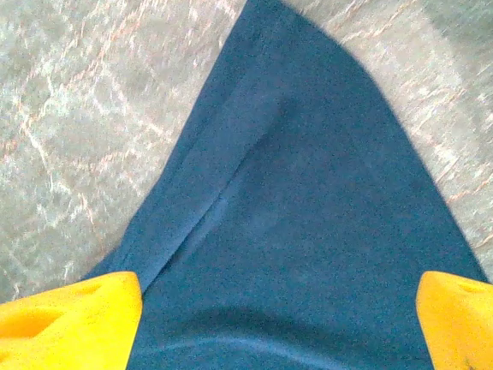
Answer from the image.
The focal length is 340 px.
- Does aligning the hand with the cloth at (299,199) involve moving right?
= Yes
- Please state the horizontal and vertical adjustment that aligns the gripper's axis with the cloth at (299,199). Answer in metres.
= right 0.012 / down 0.025
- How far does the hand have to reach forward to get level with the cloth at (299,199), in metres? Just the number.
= 0.085
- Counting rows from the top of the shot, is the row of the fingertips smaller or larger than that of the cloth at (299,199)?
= Larger
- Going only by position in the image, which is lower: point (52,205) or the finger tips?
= The finger tips
